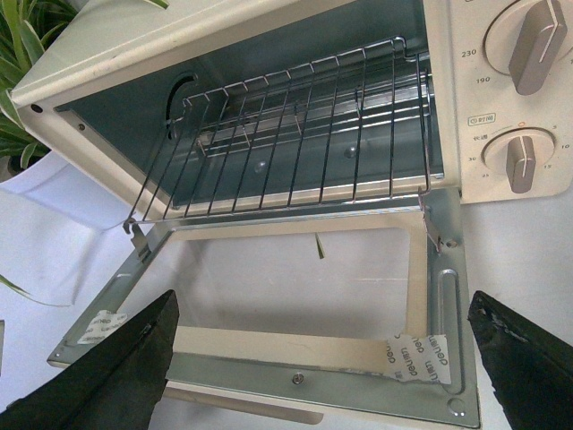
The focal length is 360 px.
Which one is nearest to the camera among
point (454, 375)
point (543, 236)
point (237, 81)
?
point (454, 375)

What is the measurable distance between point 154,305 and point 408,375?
0.461 ft

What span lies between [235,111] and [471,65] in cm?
29.4

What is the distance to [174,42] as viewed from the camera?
17.9 cm

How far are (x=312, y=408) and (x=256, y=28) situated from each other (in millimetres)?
193

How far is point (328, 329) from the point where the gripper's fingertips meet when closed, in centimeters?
18.3

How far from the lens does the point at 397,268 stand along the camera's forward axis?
0.275 m

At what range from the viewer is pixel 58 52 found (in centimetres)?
25.5

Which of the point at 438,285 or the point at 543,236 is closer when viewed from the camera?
the point at 438,285

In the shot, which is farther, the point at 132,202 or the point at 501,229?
the point at 132,202

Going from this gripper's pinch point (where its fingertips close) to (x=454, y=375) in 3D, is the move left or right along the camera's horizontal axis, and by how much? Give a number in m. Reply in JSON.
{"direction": "right", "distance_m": 0.073}

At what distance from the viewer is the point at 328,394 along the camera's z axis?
185mm

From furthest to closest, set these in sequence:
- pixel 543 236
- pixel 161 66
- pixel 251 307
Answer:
pixel 251 307 > pixel 543 236 > pixel 161 66

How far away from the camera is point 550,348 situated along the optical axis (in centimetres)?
7.5

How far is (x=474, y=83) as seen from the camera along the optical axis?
0.171m

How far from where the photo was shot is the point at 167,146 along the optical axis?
0.362 m

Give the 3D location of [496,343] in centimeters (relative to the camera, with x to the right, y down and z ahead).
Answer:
(5.2, 3.1, 8.8)

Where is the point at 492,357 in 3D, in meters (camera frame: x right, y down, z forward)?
(0.052, 0.035, 0.089)

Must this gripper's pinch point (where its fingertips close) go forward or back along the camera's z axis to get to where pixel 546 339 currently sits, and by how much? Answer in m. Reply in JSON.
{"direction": "back", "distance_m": 0.023}

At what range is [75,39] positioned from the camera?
0.829ft

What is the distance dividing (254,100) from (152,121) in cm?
12.0

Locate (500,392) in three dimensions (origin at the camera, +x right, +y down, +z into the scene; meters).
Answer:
(0.053, 0.043, 0.087)

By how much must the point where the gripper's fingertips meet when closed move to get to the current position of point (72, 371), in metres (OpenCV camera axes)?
(-0.049, 0.007, -0.033)

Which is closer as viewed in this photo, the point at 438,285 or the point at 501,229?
the point at 438,285

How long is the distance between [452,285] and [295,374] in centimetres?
10.6

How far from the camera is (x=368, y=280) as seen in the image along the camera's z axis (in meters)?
0.279
